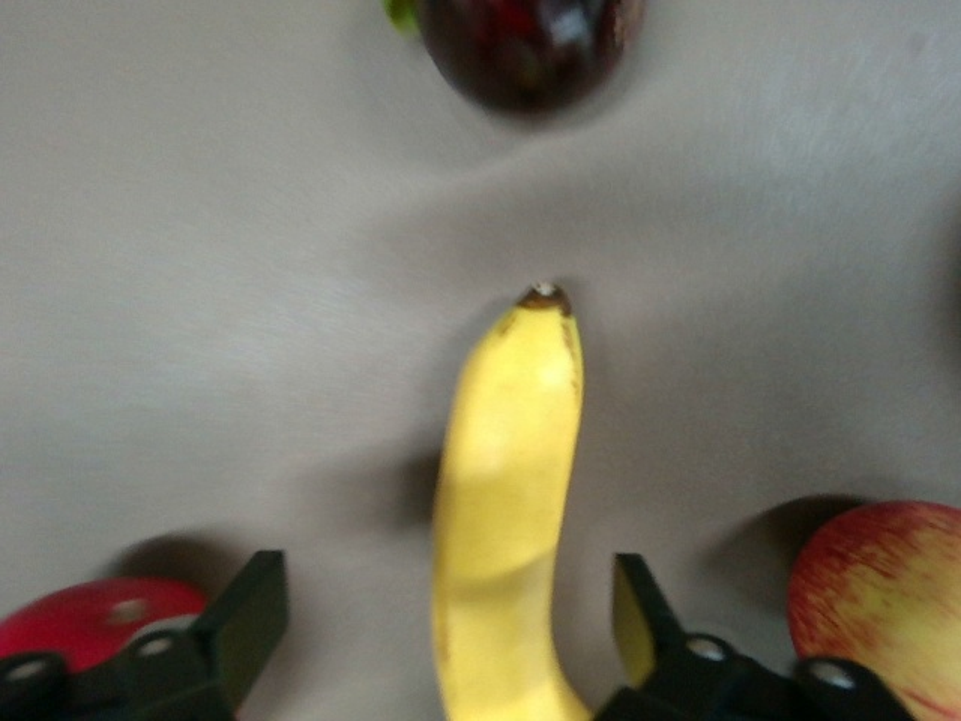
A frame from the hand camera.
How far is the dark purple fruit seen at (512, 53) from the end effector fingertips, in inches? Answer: 5.5 in
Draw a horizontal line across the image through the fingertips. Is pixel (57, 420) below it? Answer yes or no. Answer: no
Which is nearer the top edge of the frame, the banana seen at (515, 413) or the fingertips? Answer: the banana seen at (515, 413)
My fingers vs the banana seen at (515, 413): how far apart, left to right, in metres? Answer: right: 0.018 m
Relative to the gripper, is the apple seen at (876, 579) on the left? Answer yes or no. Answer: no
